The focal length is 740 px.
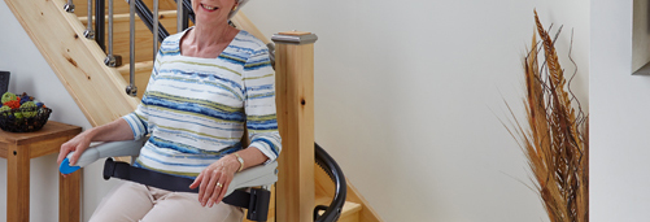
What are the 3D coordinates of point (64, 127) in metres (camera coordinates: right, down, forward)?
(-0.94, 0.06, 2.60)

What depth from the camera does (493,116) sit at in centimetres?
270

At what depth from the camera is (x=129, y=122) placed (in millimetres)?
2000

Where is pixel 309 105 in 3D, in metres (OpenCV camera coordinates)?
(-0.04, -0.01, 2.03)

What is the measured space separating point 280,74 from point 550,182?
92cm

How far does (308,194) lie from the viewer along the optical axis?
208 centimetres

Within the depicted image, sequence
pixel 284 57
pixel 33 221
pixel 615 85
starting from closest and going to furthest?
pixel 615 85, pixel 284 57, pixel 33 221

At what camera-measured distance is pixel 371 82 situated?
9.80 feet

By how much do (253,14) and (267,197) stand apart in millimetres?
1622

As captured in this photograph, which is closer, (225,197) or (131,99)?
(225,197)

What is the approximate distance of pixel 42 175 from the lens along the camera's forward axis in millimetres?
2744

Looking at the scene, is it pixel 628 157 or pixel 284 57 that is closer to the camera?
pixel 628 157

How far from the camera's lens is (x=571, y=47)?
249cm

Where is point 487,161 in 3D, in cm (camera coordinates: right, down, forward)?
(59, 18, 275)

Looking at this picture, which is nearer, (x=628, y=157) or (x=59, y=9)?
(x=628, y=157)

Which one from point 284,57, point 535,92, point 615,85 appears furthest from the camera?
point 535,92

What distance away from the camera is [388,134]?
2977 mm

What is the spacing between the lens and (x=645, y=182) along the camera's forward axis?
1684 mm

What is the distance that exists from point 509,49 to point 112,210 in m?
1.49

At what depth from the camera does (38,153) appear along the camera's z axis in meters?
2.49

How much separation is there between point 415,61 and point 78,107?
4.16ft

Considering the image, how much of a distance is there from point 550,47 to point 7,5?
1.96 m

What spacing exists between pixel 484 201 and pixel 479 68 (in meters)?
0.49
